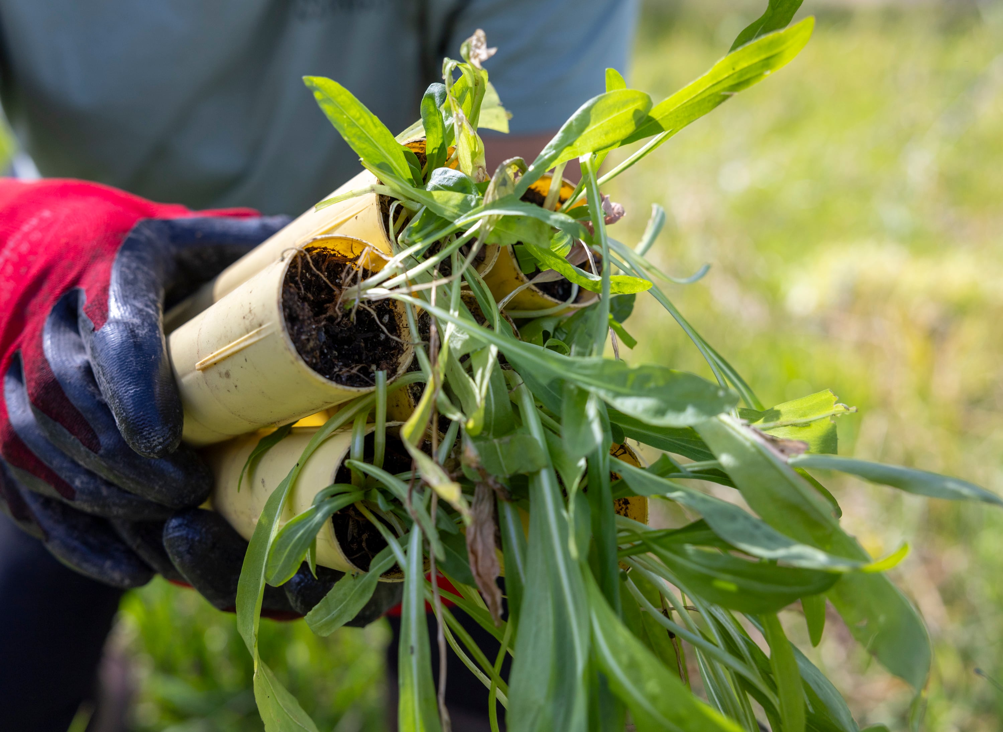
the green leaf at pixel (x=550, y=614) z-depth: 11.8in.
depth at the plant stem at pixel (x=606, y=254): 13.4in.
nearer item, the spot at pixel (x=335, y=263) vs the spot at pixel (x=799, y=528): The spot at pixel (x=799, y=528).
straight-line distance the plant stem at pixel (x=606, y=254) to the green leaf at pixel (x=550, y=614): 5.1in.
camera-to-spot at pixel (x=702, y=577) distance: 12.2in.
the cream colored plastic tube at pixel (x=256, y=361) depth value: 13.4in.
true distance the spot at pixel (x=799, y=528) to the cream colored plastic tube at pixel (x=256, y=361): 7.8in.
